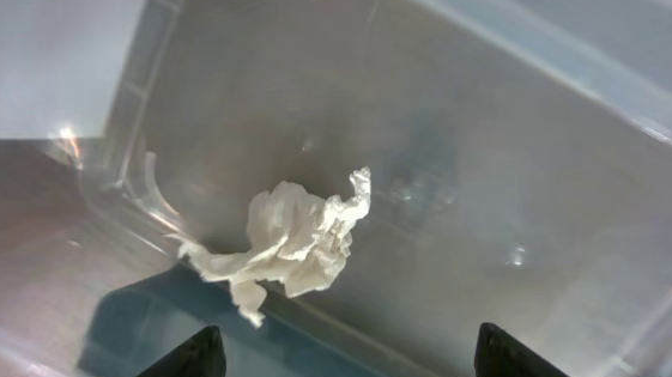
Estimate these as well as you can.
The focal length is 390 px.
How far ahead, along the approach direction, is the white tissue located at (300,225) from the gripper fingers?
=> 3.2 in
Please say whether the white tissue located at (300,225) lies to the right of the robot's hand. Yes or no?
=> No
